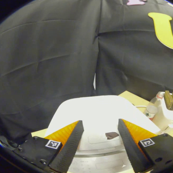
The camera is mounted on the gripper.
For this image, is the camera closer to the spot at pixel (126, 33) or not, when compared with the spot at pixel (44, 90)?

yes

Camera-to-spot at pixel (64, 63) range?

50.0 cm

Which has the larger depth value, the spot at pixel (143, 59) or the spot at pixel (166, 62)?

the spot at pixel (143, 59)

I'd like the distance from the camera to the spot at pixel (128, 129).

9.7 cm

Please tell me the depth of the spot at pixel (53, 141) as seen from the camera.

6.8 cm

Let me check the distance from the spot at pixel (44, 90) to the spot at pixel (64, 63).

23.9 cm

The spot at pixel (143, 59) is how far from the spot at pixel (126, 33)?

21.6 cm

